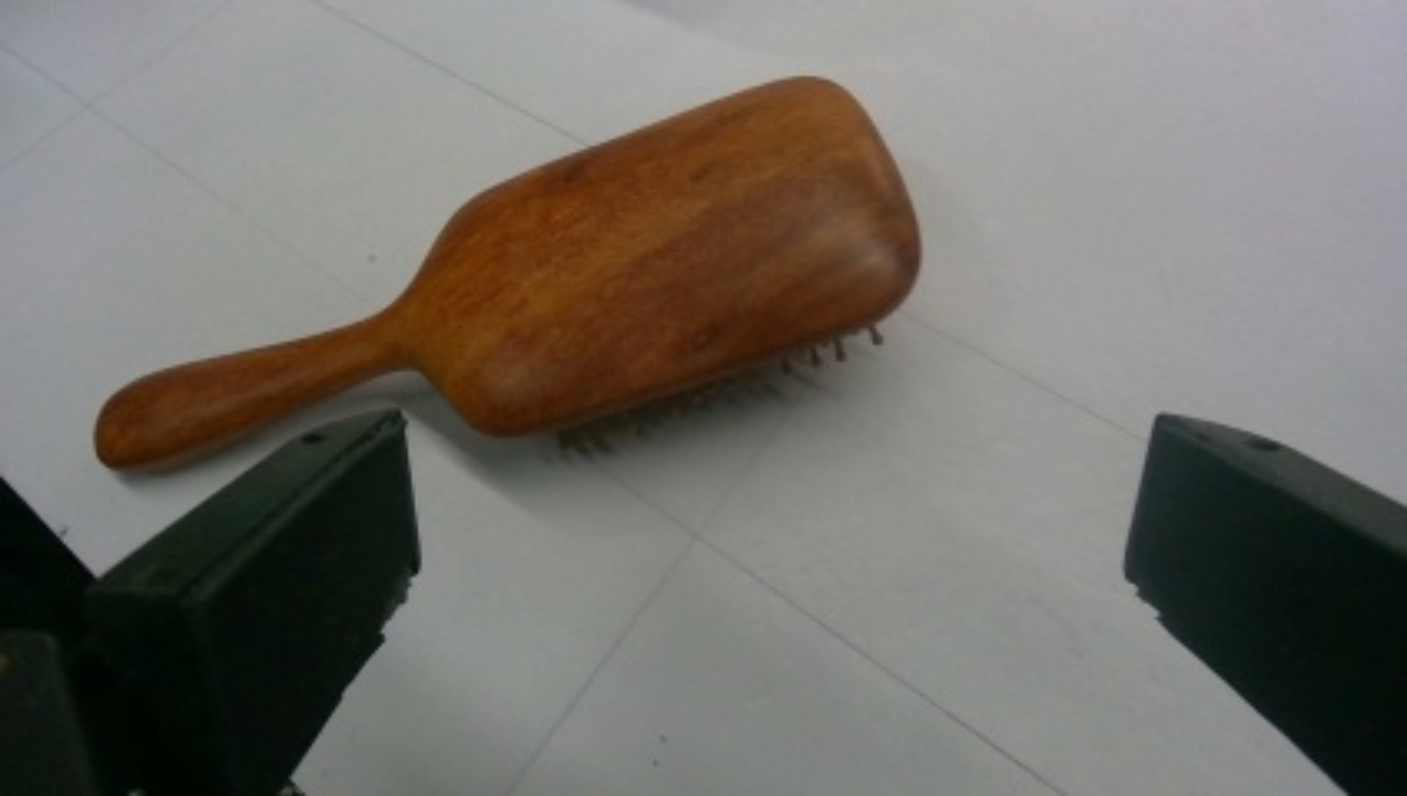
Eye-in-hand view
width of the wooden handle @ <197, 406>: 2.1 cm
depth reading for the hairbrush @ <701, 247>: 17.7 cm
